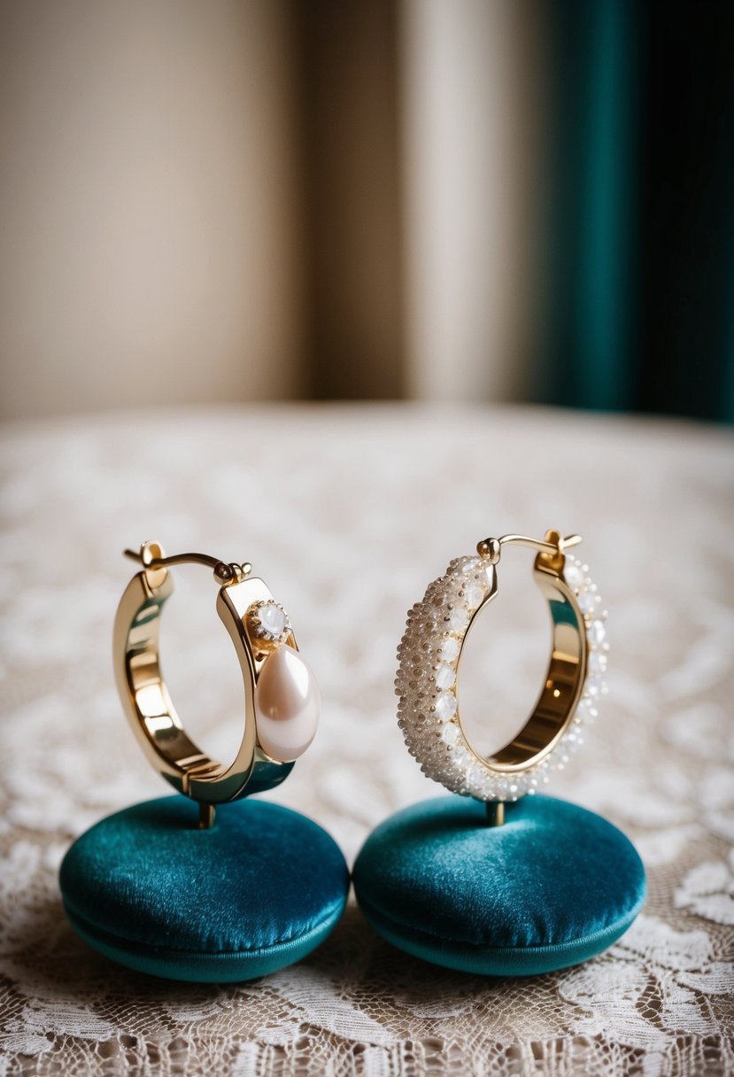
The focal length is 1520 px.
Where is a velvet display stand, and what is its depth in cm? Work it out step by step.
Position in the image: (204, 888)
Opposite edges: (63, 888), (347, 888)
Size in pixels = 347 - 63 = 284 px
Actual size ~ 3.1 cm
Depth = focal length * actual size / size in pixels = 1520 * 3.1 / 284 = 16.6 cm
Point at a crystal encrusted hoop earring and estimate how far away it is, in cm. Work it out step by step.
Position in the image: (444, 661)
Opposite edges: (459, 792), (552, 531)
Size in pixels = sqrt((552 - 459)**2 + (792 - 531)**2) = 277 px
Actual size ~ 3.1 cm
Depth = focal length * actual size / size in pixels = 1520 * 3.1 / 277 = 17.0 cm
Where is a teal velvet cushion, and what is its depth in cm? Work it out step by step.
Position in the image: (499, 884)
Opposite edges: (355, 880), (644, 888)
Size in pixels = sqrt((644 - 355)**2 + (888 - 880)**2) = 289 px
Actual size ~ 3.2 cm
Depth = focal length * actual size / size in pixels = 1520 * 3.2 / 289 = 16.8 cm
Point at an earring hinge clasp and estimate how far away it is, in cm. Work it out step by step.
Position in the image: (204, 559)
Opposite edges: (123, 553), (250, 572)
Size in pixels = sqrt((250 - 123)**2 + (572 - 553)**2) = 128 px
Actual size ~ 1.4 cm
Depth = focal length * actual size / size in pixels = 1520 * 1.4 / 128 = 16.6 cm
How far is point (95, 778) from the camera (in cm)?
22.2
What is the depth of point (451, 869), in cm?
16.6
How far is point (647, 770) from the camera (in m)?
0.224
